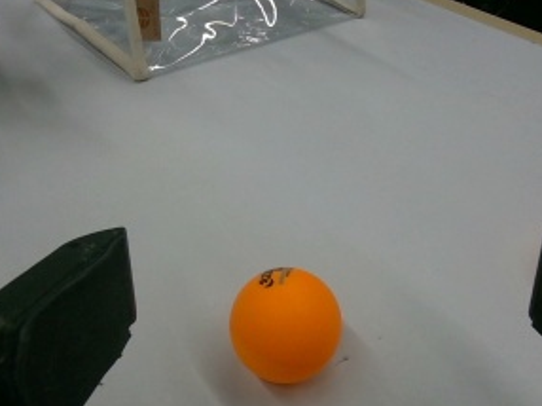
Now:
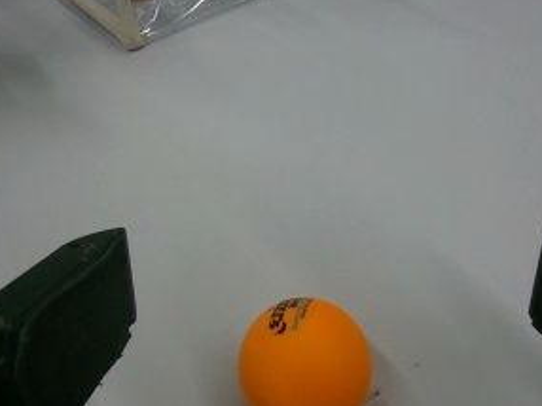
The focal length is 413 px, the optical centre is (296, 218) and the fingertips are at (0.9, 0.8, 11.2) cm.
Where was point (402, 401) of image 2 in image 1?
[366, 364]
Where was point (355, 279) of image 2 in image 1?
[328, 270]
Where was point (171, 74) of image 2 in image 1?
[173, 102]
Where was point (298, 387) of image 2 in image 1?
[281, 329]
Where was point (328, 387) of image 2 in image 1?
[306, 331]
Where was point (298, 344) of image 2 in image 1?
[283, 294]
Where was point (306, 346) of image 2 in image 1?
[290, 297]
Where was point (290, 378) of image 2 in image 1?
[275, 321]
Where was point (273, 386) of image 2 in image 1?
[261, 328]
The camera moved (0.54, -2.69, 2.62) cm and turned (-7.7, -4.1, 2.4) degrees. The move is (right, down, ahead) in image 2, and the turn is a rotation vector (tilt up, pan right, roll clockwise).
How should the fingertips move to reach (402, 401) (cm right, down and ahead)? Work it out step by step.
In image 1: (366, 364)
Lens distortion: small
With the camera's turn undone = (366, 364) rotated by (7.7, 4.1, -2.4) degrees = (398, 302)
Parallax in y = 302 - 401 = -99 px
Pixels from centre = 302 - 218 = 84 px
Depth = (focal length · move down - pixels from centre · move ahead) / parallax = (413 · (-2.69) - 84 · 2.62) / (-99) = (-1110.97 - 220.08) / (-99) = -1331.05 / (-99) = 13.4 cm
Right of the camera = (x - centre x) · depth / focal length = (402 - 296) · 13.4 / 413 = 3.4 cm
Down from the camera = (y - centre y) · depth / focal length = (401 - 218) · 13.4 / 413 = 5.9 cm
Offset = (right, down, depth) - fingertips = (3.4, 5.9, 13.4) - (0.9, 0.8, 11.2) = (2.5, 5.1, 2.2) cm
Would the fingertips close on that exact spot? no
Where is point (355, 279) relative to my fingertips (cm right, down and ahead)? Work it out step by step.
In image 1: (328, 270)
Lens distortion: small
With the camera's turn undone = (328, 270) rotated by (7.7, 4.1, -2.4) degrees = (359, 212)
Parallax in y = 212 - 279 = -67 px
Pixels from centre = 212 - 218 = -6 px
Depth = (focal length · move down - pixels from centre · move ahead) / parallax = (413 · (-2.69) - (-6) · 2.62) / (-67) = (-1110.97 - (-15.72)) / (-67) = -1095.25 / (-67) = 16.3 cm
Right of the camera = (x - centre x) · depth / focal length = (355 - 296) · 16.3 / 413 = 2.3 cm
Down from the camera = (y - centre y) · depth / focal length = (279 - 218) · 16.3 / 413 = 2.4 cm
Offset = (right, down, depth) - fingertips = (2.3, 2.4, 16.3) - (0.9, 0.8, 11.2) = (1.4, 1.6, 5.1) cm
Would the fingertips close on that exact spot? no
